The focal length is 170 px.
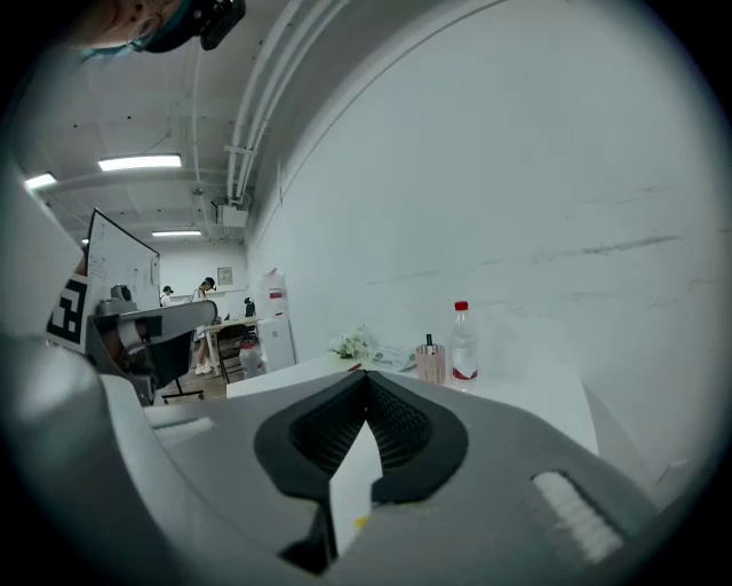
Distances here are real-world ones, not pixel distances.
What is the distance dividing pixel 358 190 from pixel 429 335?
26.82 inches

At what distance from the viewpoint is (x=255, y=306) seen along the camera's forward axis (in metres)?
3.664

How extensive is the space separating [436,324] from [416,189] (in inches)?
17.81

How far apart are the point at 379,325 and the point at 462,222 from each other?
1.616 ft

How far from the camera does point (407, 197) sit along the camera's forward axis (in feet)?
1.818

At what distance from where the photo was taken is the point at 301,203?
47.77 inches

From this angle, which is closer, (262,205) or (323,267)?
(323,267)

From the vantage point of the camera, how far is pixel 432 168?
18.44 inches

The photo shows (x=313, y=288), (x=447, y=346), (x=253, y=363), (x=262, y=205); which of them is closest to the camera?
(x=447, y=346)

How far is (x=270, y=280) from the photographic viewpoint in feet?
5.108

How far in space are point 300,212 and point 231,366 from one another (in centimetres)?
248.6

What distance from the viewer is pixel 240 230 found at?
3.820 metres

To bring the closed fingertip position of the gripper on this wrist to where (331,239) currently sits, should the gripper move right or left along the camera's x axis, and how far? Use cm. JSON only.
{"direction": "left", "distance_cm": 19.2}

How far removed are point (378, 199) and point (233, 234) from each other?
4.950m

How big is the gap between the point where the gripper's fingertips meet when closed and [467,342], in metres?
0.362

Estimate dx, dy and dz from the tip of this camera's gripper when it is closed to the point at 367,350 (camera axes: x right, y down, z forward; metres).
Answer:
(0.011, 0.208, 0.591)

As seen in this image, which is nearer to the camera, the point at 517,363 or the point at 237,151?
the point at 517,363

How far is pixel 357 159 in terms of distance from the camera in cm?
71.7

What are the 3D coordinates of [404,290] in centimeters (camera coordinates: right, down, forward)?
(13.4, 0.6, 60.7)

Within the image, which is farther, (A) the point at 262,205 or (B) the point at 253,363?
(A) the point at 262,205

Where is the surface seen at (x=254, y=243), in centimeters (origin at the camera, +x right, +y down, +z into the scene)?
(-219.7, -88.8, 298.0)

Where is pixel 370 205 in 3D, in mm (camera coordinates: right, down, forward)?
(14, -353, 691)

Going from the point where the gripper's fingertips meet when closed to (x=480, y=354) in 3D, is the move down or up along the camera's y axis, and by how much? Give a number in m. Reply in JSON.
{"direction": "down", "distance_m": 0.133}

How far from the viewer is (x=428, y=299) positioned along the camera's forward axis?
539 mm

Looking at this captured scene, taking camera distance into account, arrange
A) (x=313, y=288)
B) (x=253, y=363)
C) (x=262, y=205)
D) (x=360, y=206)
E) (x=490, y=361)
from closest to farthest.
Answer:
(x=490, y=361), (x=360, y=206), (x=313, y=288), (x=253, y=363), (x=262, y=205)

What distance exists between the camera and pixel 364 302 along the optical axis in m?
0.772

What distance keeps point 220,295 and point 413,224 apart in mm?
5389
